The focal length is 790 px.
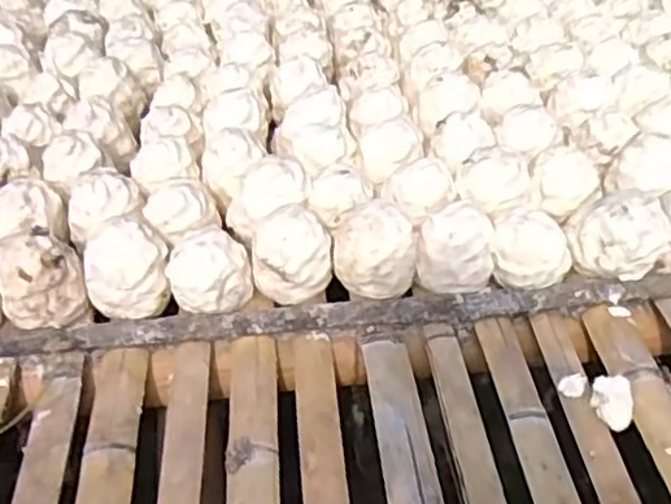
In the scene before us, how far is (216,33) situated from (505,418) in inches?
28.50

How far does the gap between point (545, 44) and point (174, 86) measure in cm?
51.2

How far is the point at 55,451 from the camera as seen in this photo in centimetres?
66.9

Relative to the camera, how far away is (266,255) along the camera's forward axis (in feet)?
2.557

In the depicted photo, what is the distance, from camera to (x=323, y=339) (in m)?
0.784

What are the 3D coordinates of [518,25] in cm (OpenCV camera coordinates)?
(25.7, -31.9, 113.1)

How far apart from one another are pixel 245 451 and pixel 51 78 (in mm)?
588

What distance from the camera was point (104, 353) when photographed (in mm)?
759

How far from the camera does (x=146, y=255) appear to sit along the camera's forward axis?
0.765 metres

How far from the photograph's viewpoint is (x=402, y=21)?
1169 millimetres

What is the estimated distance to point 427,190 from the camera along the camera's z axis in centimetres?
86.5

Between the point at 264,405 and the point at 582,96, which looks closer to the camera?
the point at 264,405

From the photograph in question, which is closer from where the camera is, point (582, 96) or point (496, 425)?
point (496, 425)

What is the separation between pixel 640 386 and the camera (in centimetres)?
73.2

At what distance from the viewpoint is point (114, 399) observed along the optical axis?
718 mm

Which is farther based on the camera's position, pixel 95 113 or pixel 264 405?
pixel 95 113

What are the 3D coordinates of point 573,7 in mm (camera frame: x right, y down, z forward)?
(353, -365, 1201)

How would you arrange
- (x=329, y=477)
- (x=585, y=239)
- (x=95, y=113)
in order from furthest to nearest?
1. (x=95, y=113)
2. (x=585, y=239)
3. (x=329, y=477)

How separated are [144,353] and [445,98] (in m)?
0.490

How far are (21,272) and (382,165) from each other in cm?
41.5

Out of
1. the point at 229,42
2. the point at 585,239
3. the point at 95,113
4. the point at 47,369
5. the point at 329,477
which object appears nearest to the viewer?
the point at 329,477

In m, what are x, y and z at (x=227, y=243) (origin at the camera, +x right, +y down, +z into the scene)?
(-0.106, -0.008, 0.771)

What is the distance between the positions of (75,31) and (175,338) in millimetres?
530
